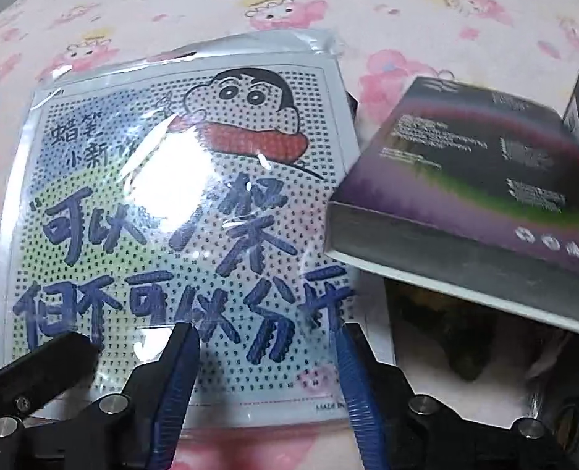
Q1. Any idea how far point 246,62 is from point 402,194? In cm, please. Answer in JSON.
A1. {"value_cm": 11.5}

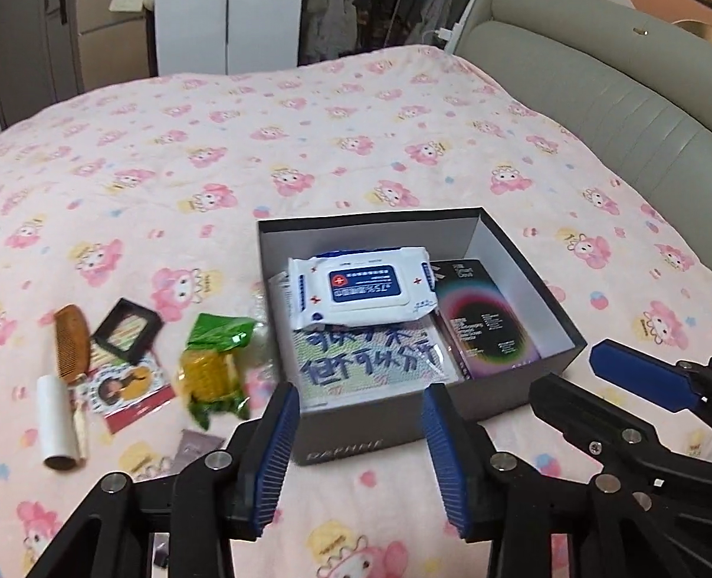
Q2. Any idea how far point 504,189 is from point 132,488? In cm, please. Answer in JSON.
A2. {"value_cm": 68.1}

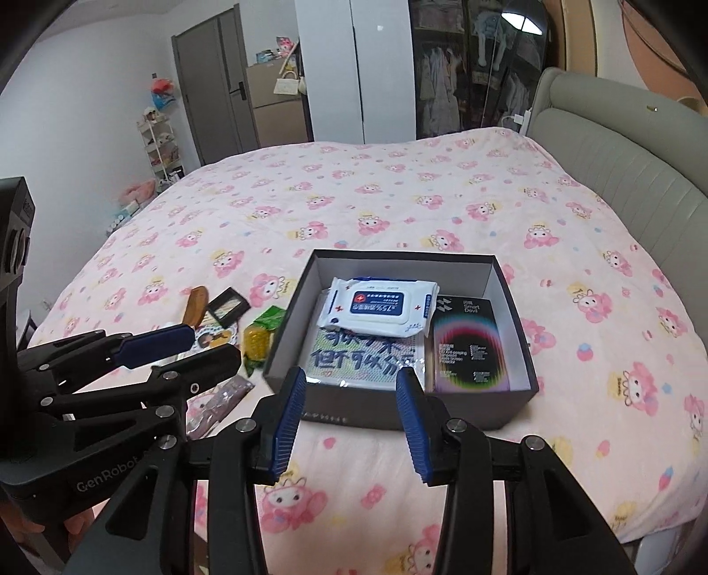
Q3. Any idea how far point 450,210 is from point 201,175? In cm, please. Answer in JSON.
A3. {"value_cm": 122.2}

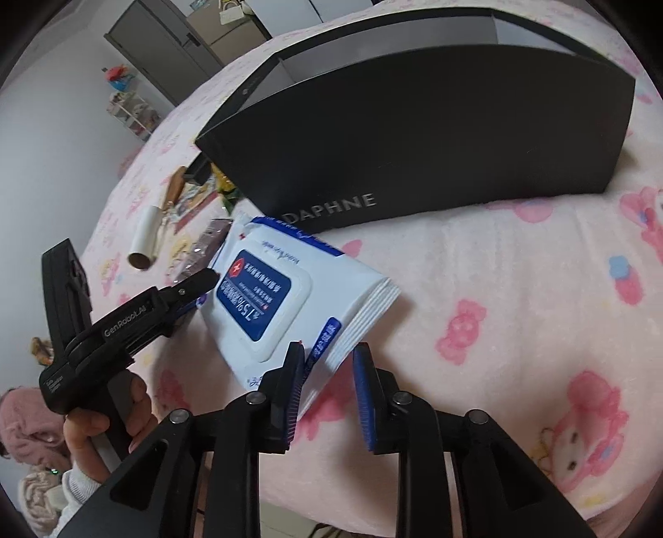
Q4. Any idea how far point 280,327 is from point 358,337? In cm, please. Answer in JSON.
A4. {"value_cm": 4.5}

